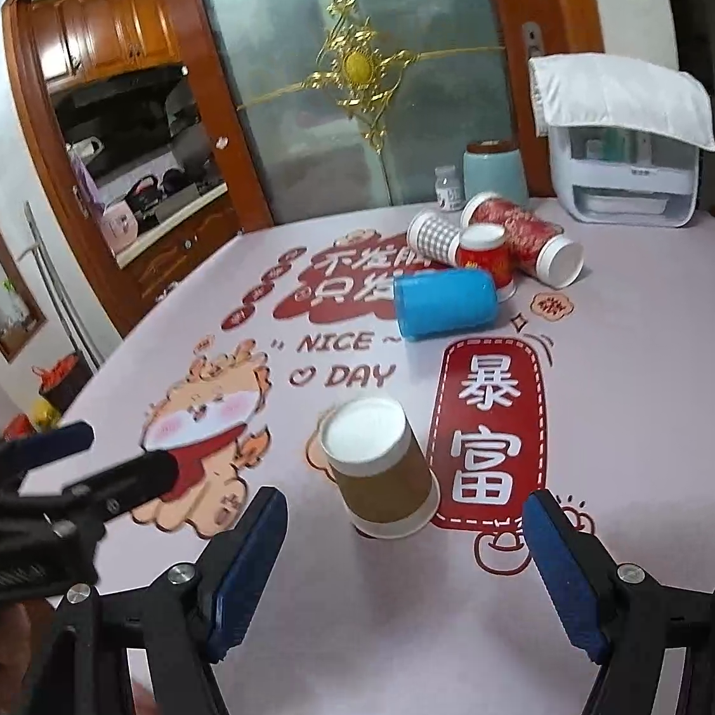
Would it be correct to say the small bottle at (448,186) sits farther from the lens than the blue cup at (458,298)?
Yes.
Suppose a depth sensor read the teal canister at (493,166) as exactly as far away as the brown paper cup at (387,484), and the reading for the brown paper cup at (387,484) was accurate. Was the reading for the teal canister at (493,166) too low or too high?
Too low.
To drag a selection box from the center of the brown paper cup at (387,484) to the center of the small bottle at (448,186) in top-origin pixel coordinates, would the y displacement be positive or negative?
Negative.
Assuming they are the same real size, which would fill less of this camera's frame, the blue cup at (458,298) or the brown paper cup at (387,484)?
The blue cup.
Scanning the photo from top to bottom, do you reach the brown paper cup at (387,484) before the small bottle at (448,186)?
No.
